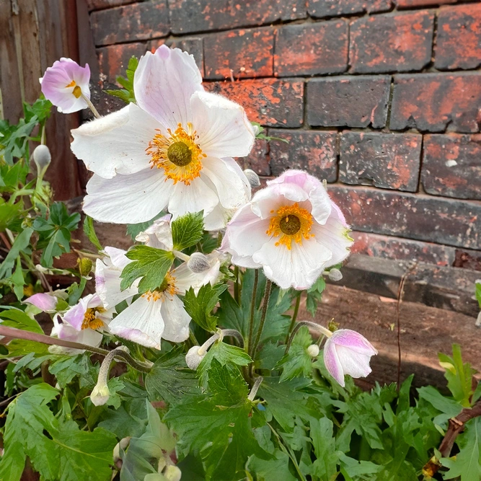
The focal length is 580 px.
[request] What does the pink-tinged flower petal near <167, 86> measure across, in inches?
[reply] 1.3 in
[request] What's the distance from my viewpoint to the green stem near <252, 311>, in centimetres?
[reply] 35.1 cm
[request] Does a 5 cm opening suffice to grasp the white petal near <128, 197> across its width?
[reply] yes
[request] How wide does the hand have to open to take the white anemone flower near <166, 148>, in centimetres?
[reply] 9.5 cm
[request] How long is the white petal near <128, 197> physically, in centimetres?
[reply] 4.7 cm
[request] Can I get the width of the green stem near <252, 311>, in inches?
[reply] 0.1 in
